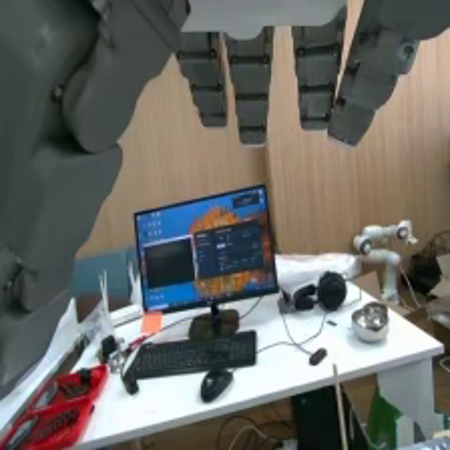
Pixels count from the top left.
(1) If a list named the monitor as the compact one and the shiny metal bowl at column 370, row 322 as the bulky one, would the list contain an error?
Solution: yes
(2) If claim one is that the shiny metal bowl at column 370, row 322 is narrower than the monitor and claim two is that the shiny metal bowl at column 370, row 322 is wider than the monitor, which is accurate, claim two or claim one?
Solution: claim one
